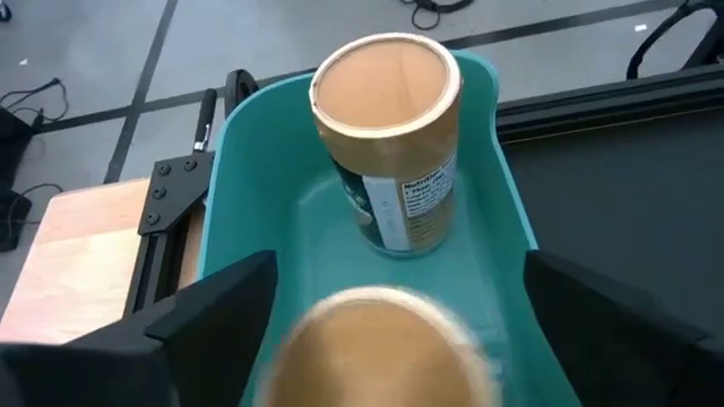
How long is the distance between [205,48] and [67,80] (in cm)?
81.2

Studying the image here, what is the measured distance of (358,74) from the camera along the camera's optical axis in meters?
0.147

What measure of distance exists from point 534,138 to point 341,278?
16.1 cm

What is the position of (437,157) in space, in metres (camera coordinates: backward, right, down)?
(-0.149, 0.029, -0.020)

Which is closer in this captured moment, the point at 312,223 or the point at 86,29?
the point at 312,223

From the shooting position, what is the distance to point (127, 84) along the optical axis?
6.090ft

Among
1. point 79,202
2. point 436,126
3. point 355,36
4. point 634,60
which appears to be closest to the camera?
point 436,126

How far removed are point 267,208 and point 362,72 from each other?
105mm

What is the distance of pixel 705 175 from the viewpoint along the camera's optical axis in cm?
21.8

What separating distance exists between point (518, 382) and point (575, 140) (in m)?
0.161

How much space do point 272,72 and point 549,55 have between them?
46.19 inches

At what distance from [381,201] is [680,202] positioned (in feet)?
0.600

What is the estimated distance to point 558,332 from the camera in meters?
0.090

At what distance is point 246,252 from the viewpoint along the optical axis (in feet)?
0.613

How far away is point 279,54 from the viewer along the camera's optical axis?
68.27 inches

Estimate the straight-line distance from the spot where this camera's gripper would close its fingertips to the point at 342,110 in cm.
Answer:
6.7

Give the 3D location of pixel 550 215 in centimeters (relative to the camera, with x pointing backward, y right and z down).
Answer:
(-22.3, 11.3, 0.5)

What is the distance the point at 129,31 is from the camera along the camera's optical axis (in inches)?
82.83

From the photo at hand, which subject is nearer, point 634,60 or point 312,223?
point 312,223

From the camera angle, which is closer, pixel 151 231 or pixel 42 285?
pixel 151 231

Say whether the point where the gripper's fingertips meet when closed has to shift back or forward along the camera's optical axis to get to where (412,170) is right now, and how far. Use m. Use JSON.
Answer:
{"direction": "forward", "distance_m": 0.039}

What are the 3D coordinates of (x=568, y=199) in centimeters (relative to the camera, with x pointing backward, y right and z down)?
(-22.6, 12.6, -0.5)

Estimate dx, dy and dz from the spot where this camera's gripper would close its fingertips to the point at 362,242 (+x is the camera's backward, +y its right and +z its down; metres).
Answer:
(-0.123, -0.012, 0.003)

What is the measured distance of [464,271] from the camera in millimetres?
214

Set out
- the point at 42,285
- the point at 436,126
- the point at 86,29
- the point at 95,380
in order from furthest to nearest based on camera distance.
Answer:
1. the point at 86,29
2. the point at 42,285
3. the point at 436,126
4. the point at 95,380

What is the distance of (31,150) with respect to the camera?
5.701 feet

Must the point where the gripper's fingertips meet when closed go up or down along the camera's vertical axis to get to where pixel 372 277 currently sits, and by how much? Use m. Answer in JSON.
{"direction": "down", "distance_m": 0.023}
